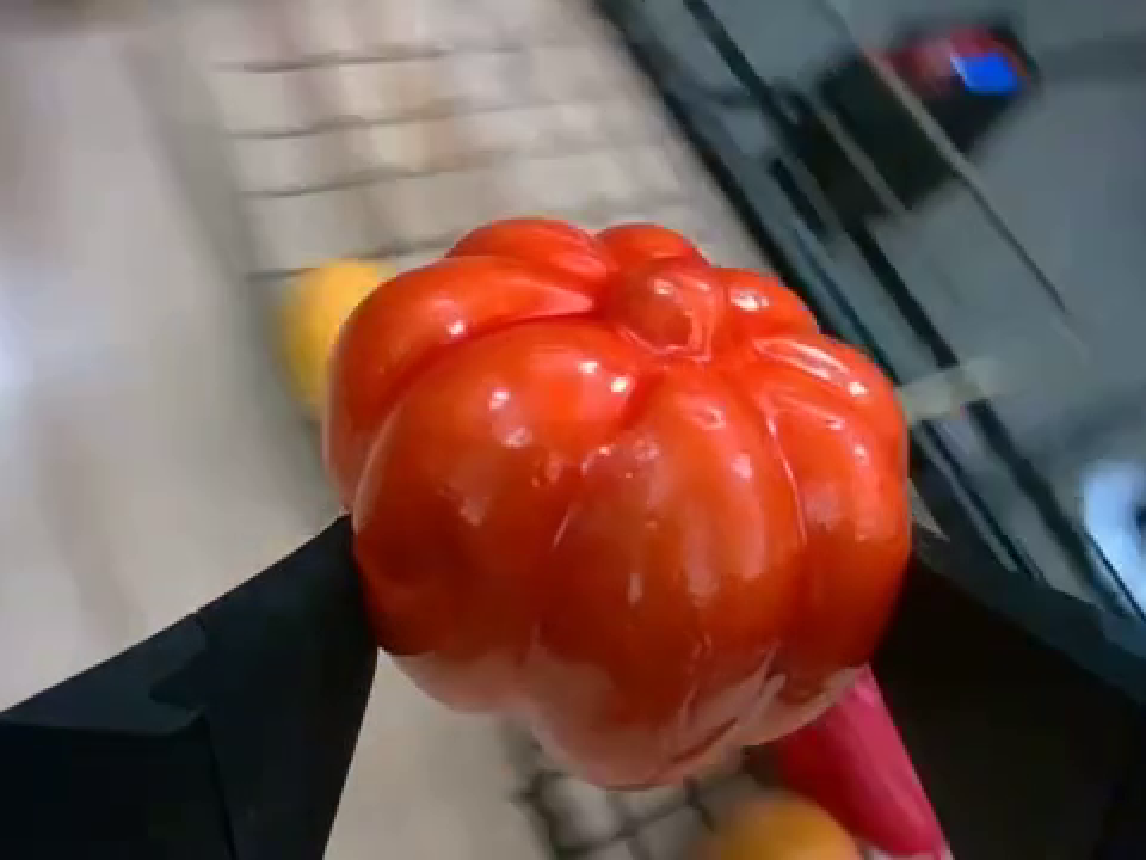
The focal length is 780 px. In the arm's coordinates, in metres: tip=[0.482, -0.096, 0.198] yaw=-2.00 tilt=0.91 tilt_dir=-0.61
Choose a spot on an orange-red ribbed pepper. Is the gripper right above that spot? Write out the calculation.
Orange-red ribbed pepper: at (621, 488)
Going straight down, the gripper lands at: (640, 557)
Offset right in the image ≈ -0.012 m
Offset up in the image ≈ -0.005 m (as if seen from straight overhead; perspective puts the point's pixel above the landing spot)
Image right, in the arm's axes = (cos(yaw), sin(yaw)) = (cos(-2.00), sin(-2.00)) = (-0.416, -0.909)
Image up, in the arm's axes = (-sin(yaw), cos(yaw)) = (0.909, -0.416)
Move = offset right × image right + offset up × image up = -0.012 × (-0.416, -0.909) + (-0.005) × (0.909, -0.416) = (0.000, 0.013) m
Goal = tip + move = (0.482, -0.096) + (0.000, 0.013) = (0.482, -0.083) m
Length of the move = √(0.000² + 0.013²) = 0.013 m
Lined up (within 0.02 m)? 0.013 < 0.02, so yes
